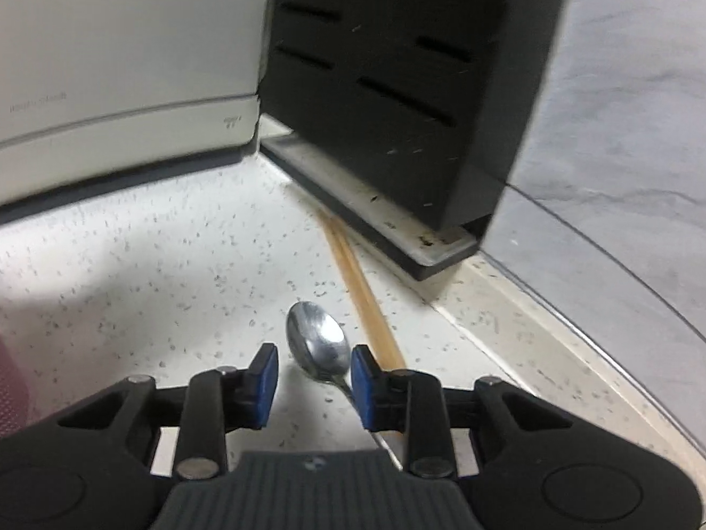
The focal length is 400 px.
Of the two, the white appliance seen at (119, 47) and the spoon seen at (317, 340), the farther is the white appliance.
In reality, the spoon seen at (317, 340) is 2.7 centimetres wide.
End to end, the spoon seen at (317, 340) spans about 5.3 centimetres.
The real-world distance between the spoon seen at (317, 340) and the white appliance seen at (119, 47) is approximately 24.2 centimetres.
